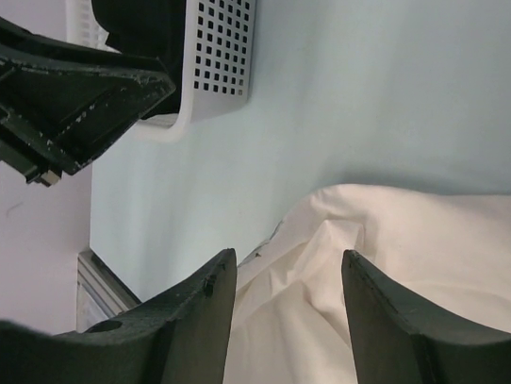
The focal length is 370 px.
**What is the remaining forward travel for the fingers to reach the white cloth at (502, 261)?
A: 102mm
B: 48mm**
B

**what sideways move puts the gripper in line with the white cloth?
A: right 143mm
B: left 143mm**
A

**Determine the axial distance between the fingertips and the basket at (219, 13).
A: 139mm
B: 265mm**
B

**The gripper must shift which way to line up with the basket, left or right?
A: left
B: right**
A

